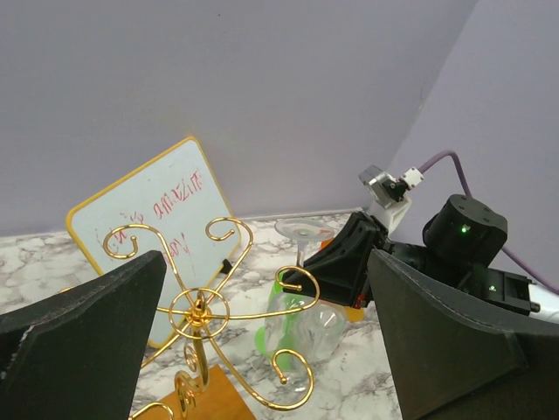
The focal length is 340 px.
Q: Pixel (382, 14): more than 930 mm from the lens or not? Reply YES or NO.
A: NO
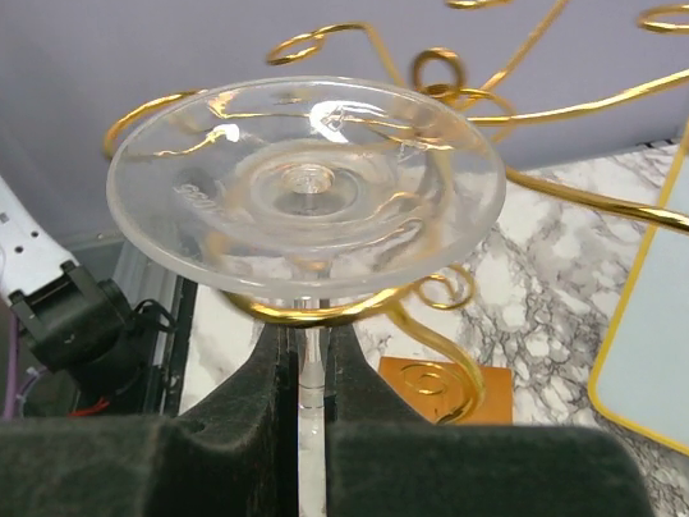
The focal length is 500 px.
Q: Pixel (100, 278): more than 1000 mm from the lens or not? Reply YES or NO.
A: NO
